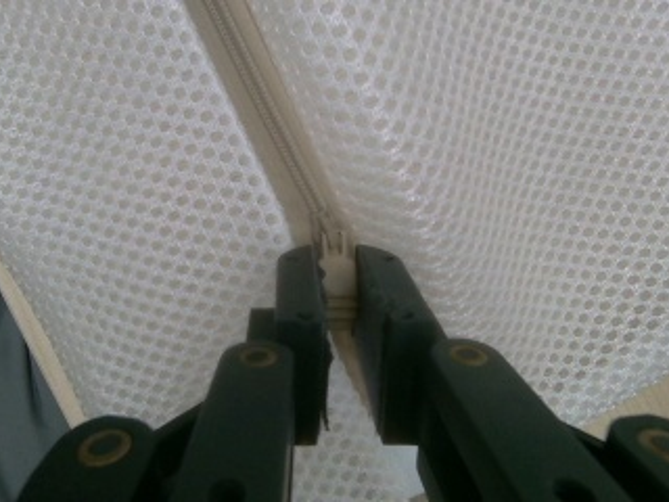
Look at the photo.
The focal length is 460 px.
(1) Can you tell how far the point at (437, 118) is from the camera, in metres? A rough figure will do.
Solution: I'd estimate 0.10 metres.
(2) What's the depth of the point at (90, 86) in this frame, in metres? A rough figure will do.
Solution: Approximately 0.09 metres.
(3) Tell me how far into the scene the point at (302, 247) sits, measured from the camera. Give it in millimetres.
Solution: Its depth is about 94 millimetres.
